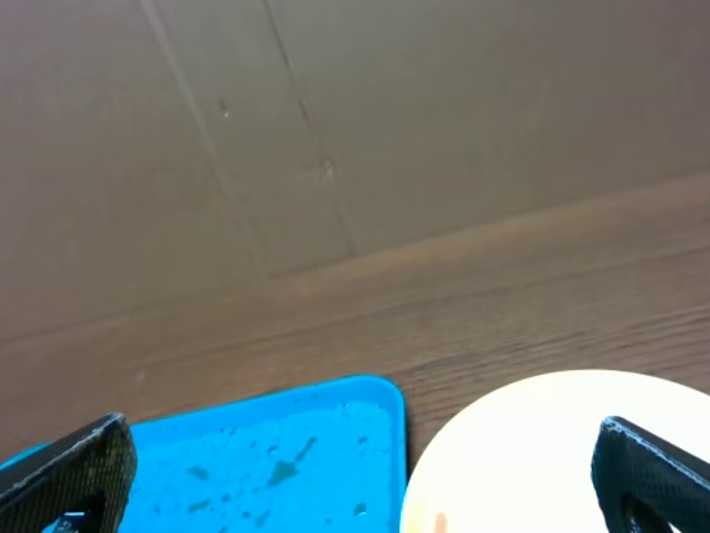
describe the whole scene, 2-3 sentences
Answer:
The view is mostly a brown surface, plain toward the top and wood-grained lower down. At the bottom, a blue tray with droplet-like spots sits left of a round, cream-white plate-like item, both cut off by the frame. Two dark gripper fingers reach in from the lower left and lower right.
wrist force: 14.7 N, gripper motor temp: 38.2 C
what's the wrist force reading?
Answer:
The wrist force reads 14.7 N.
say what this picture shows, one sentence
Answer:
A blue tray with wet-looking spots and a round cream-white plate-like item sit on a brown wood-grain surface, with dark gripper fingers at the lower edges.
Next: the spot at (65, 356) or the point at (335, 120), which is closer to the camera?
Answer:
The point at (335, 120) is the nearer one.
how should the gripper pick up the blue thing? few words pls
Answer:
Grip the raised rim, keep it level.
What's the range from the camera to the spot at (540, 236)?
Answer:
538 mm, roughly.
nearer the camera? the spot at (287, 135) or the spot at (228, 471)
Answer:
Looks like the spot at (228, 471).
Judging from the image, how far is the spot at (178, 200) from the point at (335, 120)?
Answer:
My estimate is 252 mm.
